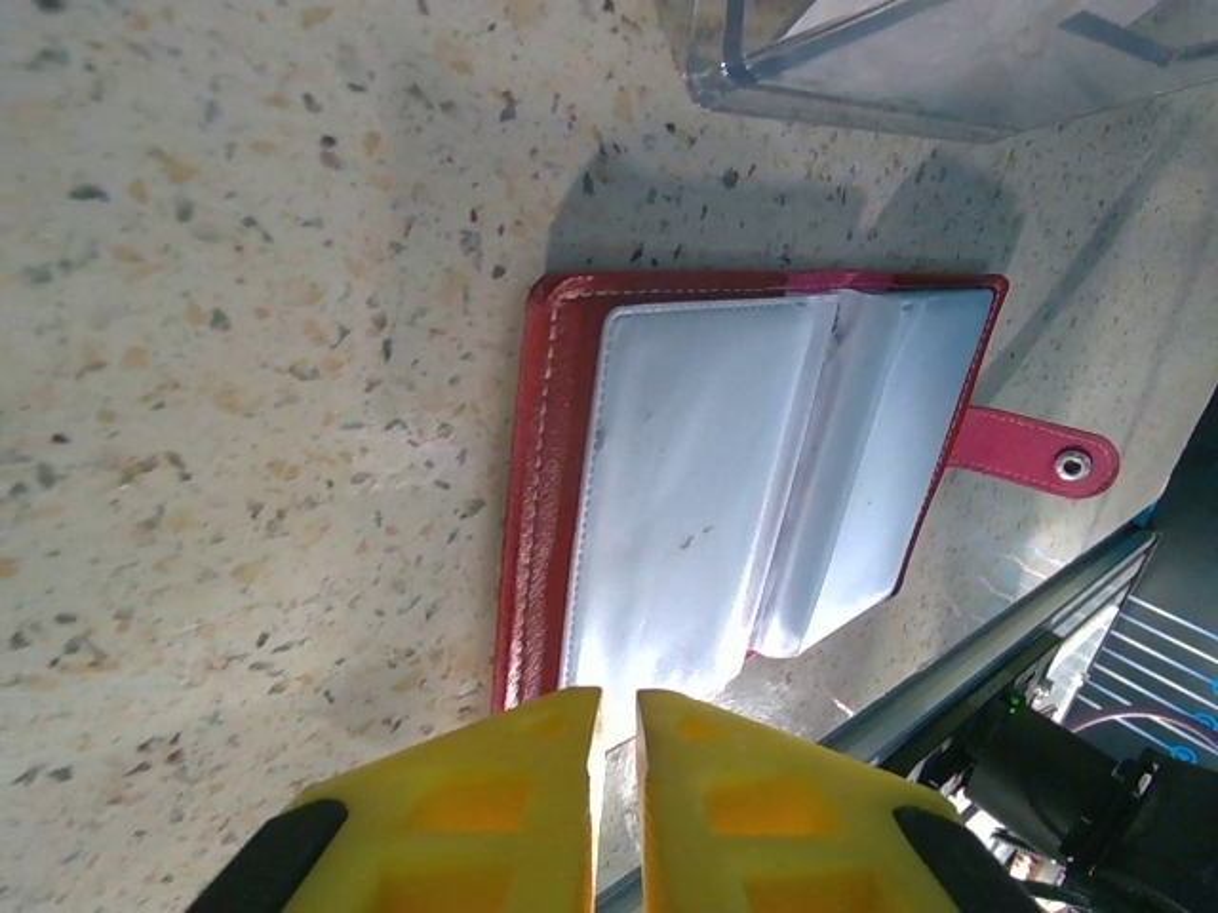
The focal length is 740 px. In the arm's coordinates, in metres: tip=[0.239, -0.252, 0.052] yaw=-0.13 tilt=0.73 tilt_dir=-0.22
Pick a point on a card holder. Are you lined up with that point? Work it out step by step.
Card holder: at (743, 476)
Going straight down, the gripper lands at: (448, 569)
Gap right in the image: about 0.060 m
Gap up in the image: about -0.001 m
Image right, in the arm's axes = (cos(yaw), sin(yaw)) = (cos(-0.13), sin(-0.13)) = (0.992, -0.130)
Image up, in the arm's axes = (-sin(yaw), cos(yaw)) = (0.130, 0.992)
Move = gap right * image right + gap up * image up = 0.060 * (0.992, -0.130) + (-0.001) * (0.130, 0.992) = (0.059, -0.009) m
Target = tip + move = (0.239, -0.252) + (0.059, -0.009) = (0.298, -0.261) m
Length of the move = sqrt(0.059^2 + (-0.009)^2) = 0.060 m
Lined up (within 0.02 m)? 0.060 >= 0.02, so no
